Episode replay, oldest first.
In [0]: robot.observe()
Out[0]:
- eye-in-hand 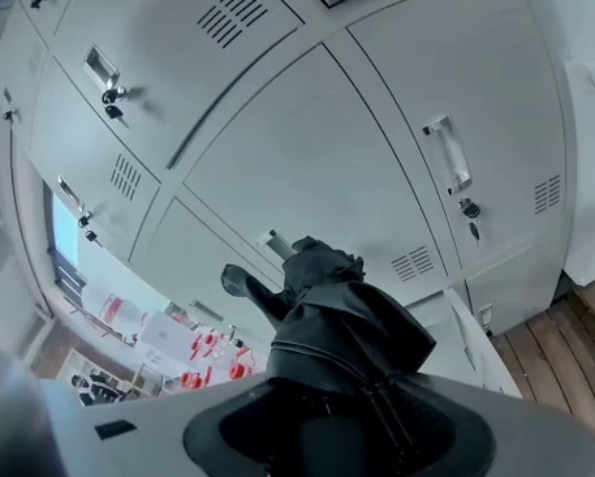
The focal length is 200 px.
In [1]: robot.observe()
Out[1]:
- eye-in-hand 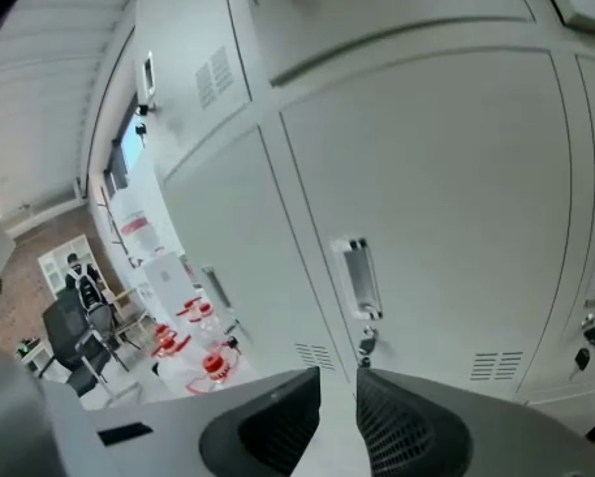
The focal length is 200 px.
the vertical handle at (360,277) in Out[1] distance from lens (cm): 23.6
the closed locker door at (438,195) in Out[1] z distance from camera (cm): 16.3
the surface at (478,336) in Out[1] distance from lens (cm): 16.5
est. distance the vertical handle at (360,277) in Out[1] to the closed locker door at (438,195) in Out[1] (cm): 13.4
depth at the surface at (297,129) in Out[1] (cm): 22.0
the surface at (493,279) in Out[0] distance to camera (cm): 29.2
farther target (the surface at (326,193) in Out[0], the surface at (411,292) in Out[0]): surface at (411,292) in Out[0]
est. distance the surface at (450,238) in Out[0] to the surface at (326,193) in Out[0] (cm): 23.4
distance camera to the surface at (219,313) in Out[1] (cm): 46.3
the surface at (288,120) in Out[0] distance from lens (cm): 24.3
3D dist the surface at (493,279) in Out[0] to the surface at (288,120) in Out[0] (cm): 49.8
